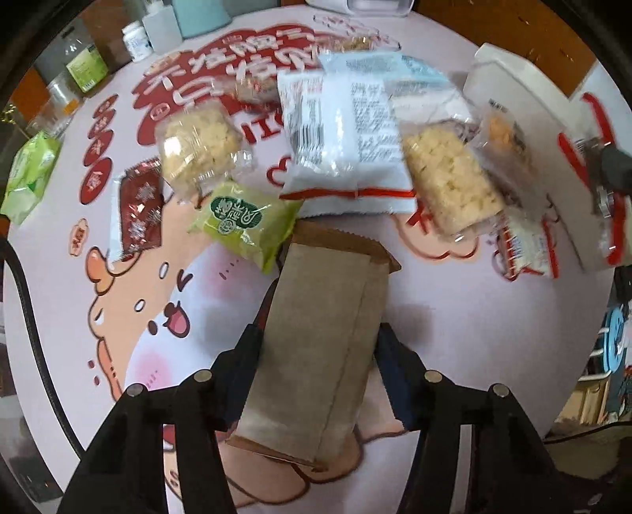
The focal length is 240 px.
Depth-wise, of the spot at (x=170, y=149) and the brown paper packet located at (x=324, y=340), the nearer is the brown paper packet located at (x=324, y=340).
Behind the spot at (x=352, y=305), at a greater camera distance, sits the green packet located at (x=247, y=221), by 2 centimeters.
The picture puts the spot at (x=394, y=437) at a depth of 12 centimeters.
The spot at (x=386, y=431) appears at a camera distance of 12 centimeters.
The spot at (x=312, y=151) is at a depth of 14 centimeters.
